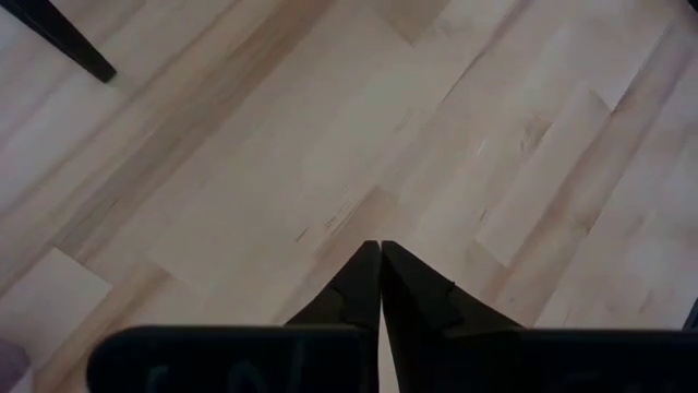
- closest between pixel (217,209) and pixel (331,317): Pixel (331,317)
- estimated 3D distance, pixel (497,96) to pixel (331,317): 29.5 cm
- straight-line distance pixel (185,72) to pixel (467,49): 22.1 cm
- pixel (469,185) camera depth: 29.1 cm
